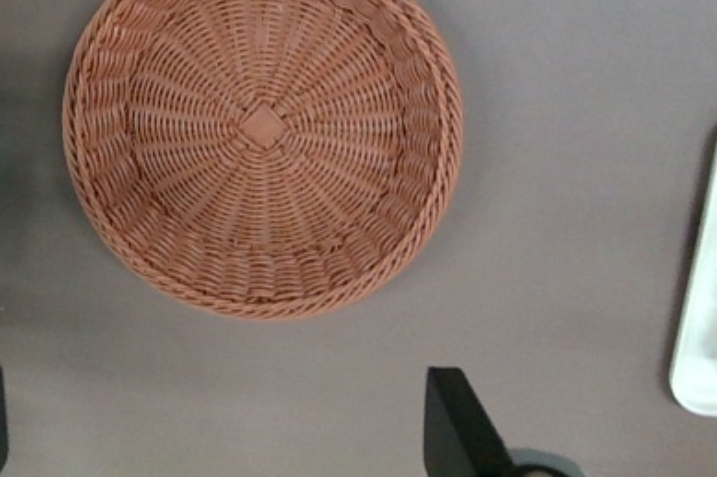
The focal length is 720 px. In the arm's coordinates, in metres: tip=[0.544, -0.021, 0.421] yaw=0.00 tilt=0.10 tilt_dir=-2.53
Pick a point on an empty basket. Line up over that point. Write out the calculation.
Empty basket: at (260, 120)
Where the gripper would land: (296, 102)
Error right in the image ≈ -0.028 m
Error up in the image ≈ -0.014 m
Image right, in the arm's axes = (cos(yaw), sin(yaw)) = (cos(0.00), sin(0.00)) = (1.000, 0.000)
Image up, in the arm's axes = (-sin(yaw), cos(yaw)) = (0.000, 1.000)
Move = error right · image right + error up · image up = -0.028 · (1.000, 0.000) + (-0.014) · (0.000, 1.000) = (-0.028, -0.014) m
Goal = tip + move = (0.544, -0.021) + (-0.028, -0.014) = (0.516, -0.035) m
Distance to move = √((-0.028)² + (-0.014)²) = 0.031 m
Lined up to begin with (within 0.02 m)? 0.031 ≥ 0.02, so no
